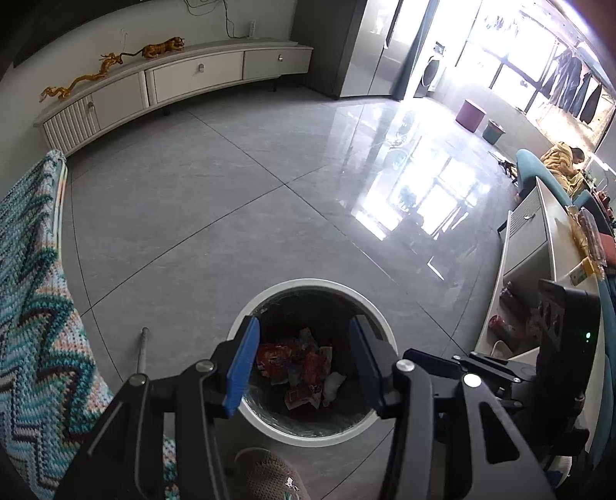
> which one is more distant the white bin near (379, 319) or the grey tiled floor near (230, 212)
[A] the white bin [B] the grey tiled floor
B
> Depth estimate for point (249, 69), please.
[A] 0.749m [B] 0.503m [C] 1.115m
C
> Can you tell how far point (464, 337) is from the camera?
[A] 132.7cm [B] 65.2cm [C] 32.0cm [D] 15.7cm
B
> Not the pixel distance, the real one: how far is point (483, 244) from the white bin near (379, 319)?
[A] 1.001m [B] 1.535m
A
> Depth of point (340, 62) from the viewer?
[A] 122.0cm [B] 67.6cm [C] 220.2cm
A
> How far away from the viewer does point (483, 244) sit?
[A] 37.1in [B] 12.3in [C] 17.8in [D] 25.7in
A
